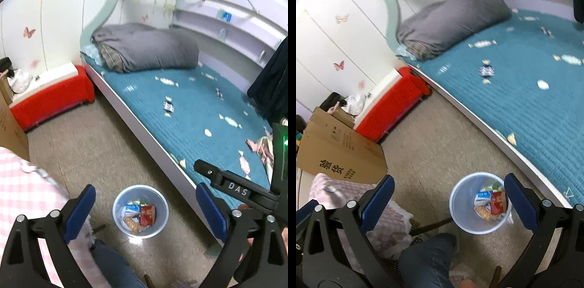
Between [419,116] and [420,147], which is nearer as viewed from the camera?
[420,147]

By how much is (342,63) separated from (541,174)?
164.9 centimetres

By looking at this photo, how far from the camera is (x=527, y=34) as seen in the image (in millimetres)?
463

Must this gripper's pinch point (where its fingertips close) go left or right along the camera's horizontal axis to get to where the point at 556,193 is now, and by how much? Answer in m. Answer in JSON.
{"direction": "right", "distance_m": 0.281}

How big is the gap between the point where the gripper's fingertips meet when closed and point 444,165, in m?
0.79

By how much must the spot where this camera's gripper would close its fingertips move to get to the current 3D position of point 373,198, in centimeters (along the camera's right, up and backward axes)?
(-5.6, -0.8, 5.0)

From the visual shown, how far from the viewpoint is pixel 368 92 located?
1.28 m

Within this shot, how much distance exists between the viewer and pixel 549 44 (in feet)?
1.19

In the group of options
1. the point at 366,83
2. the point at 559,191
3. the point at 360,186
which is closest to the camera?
the point at 559,191

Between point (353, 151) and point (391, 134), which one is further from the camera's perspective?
point (391, 134)

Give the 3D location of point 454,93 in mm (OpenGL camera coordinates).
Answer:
(61, 212, -542)

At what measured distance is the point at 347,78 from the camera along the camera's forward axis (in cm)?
105.7

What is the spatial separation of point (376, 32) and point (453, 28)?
83.5 centimetres

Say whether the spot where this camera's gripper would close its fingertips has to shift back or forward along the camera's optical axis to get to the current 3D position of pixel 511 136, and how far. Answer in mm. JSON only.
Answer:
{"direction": "forward", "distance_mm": 213}

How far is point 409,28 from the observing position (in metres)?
0.73

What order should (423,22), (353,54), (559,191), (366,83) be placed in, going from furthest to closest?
(366,83) → (353,54) → (423,22) → (559,191)

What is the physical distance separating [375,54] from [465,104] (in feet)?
3.92

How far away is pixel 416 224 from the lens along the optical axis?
0.44m

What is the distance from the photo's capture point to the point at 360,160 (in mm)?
964

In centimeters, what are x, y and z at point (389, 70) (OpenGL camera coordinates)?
(-55.6, 76.7, -124.2)

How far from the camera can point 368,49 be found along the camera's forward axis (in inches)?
38.12

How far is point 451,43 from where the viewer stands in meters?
0.70

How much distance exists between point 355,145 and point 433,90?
2.991 feet

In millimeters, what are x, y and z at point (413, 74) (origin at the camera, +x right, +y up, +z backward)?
(-256, 641, -1142)

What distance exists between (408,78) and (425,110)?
1.121ft

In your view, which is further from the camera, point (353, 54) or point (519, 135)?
point (353, 54)

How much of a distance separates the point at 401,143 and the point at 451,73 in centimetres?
82.8
